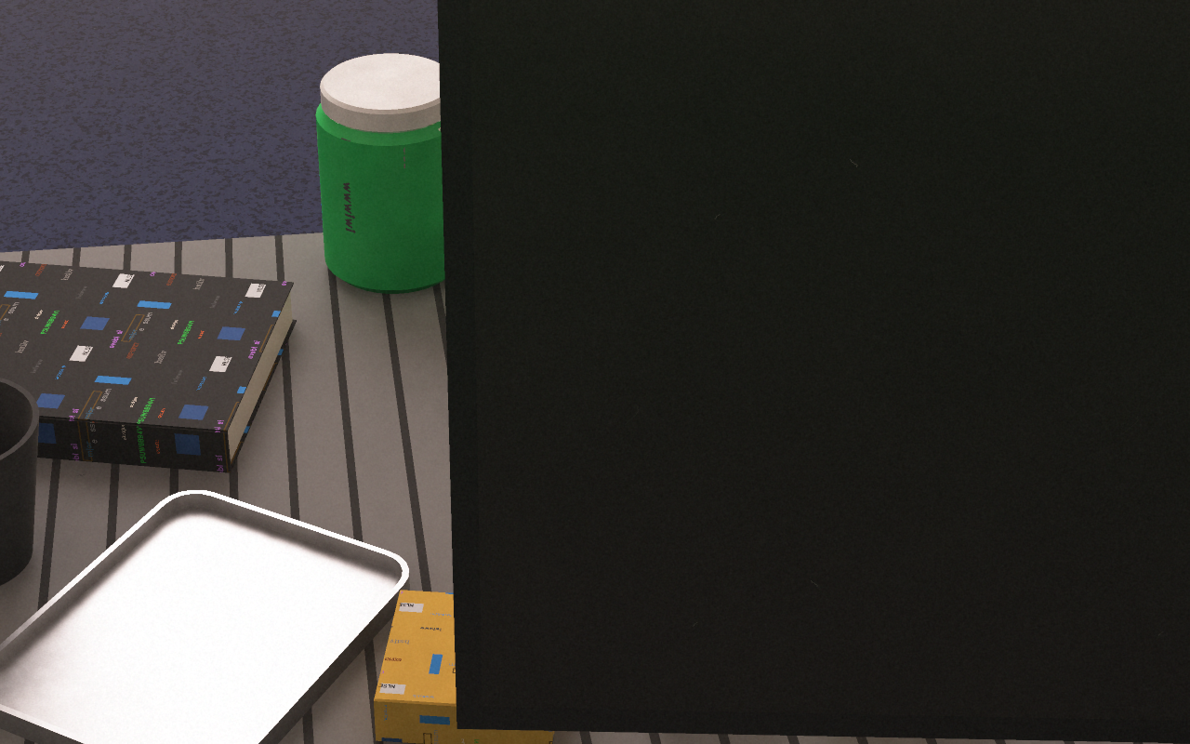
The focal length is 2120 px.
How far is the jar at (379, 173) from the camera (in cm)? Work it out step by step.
Real span ≈ 14.0 cm
Edges: (376, 54), (383, 293)
Span in pixels = sqrt((383 - 376)^2 + (293 - 54)^2) = 239 px
Distance = focal length * real span / span in pixels = 2120 * 14.0 / 239 = 124.2 cm
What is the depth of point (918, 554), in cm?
69.6
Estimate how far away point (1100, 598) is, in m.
0.71
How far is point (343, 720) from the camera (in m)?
0.95
